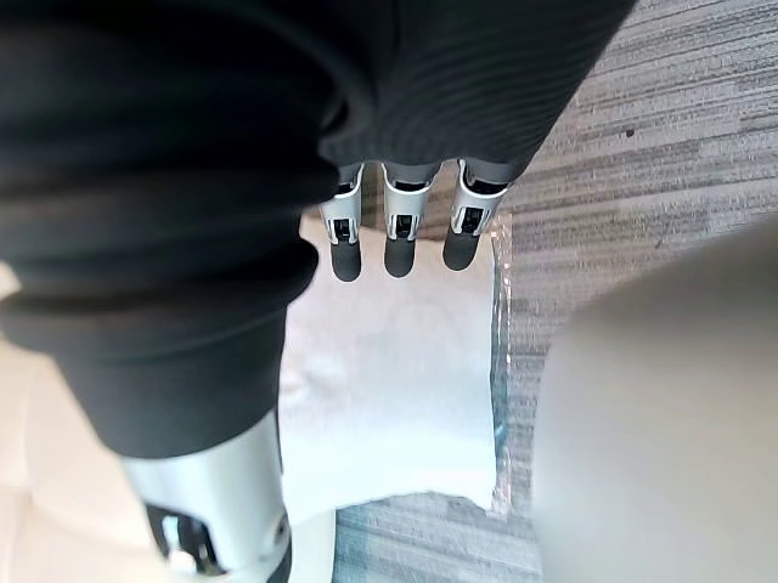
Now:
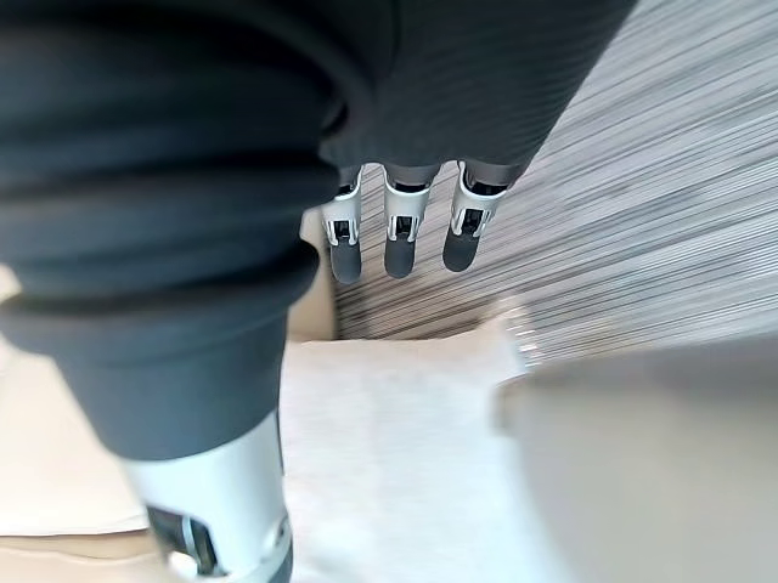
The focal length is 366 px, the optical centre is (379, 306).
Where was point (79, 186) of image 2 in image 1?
on the gripper
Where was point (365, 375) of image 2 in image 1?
hidden
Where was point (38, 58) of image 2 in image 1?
on the gripper
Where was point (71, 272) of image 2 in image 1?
on the gripper
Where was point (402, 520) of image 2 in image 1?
[364, 354]
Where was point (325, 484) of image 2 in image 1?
[313, 321]
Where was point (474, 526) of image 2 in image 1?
[412, 369]
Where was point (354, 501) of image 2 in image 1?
[332, 335]
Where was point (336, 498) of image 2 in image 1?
[320, 331]
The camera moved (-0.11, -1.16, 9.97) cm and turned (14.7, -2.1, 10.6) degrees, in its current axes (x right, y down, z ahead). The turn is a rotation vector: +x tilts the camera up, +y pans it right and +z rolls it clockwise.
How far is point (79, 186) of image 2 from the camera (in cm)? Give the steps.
Match in image 1: it moves with the camera, so can't triangulate
Depth by eye ≈ 4.4 cm
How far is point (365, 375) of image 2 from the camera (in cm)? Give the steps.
Match in image 1: hidden, so can't triangulate
Depth by eye ≈ 34.8 cm
